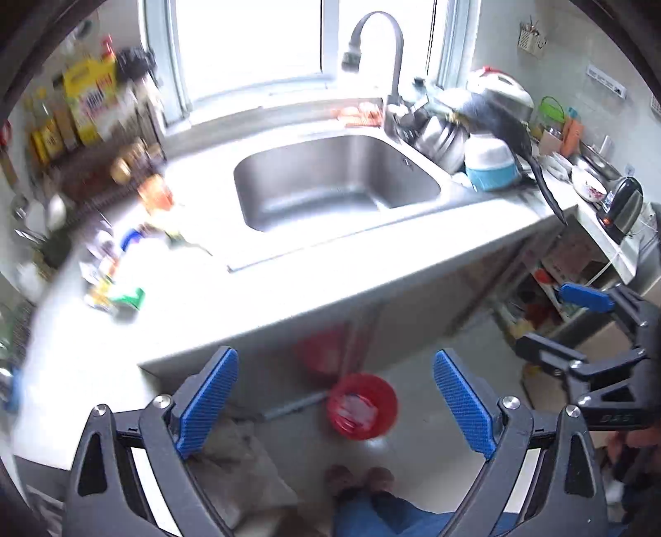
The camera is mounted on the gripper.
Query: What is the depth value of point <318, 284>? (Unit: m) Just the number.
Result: 0.29
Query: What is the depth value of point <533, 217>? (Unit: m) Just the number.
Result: 0.41
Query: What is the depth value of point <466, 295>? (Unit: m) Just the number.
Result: 0.67
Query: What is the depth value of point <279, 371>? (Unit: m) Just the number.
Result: 0.48
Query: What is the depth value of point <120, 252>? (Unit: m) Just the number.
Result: 0.32
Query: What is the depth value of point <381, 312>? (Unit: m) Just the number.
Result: 0.44
